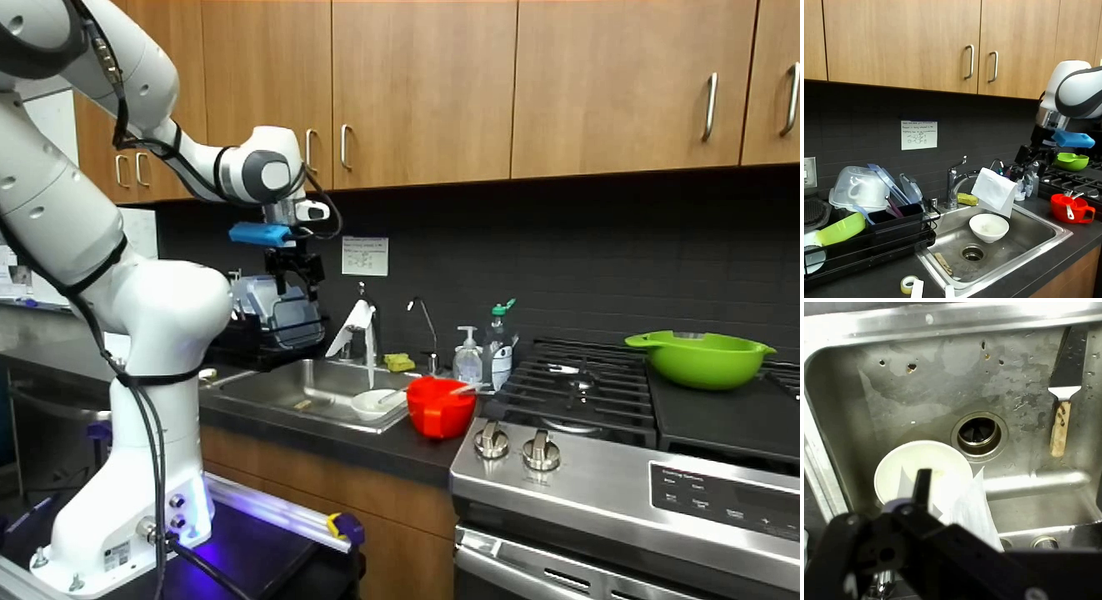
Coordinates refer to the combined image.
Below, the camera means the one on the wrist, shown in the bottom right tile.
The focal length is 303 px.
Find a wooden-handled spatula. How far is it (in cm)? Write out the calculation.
Pixel: (1060, 426)
Edge pixels: (1049, 386), (1074, 393)
Span in pixels = √((1074 - 1049)² + (393 - 386)²) = 26 px
True span ≈ 4.8 cm
Depth = focal length × true span / span in pixels = 303 × 4.8 / 26 = 55.9 cm
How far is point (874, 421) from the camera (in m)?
0.548
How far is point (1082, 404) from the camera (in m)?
0.568
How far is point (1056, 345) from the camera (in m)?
0.502
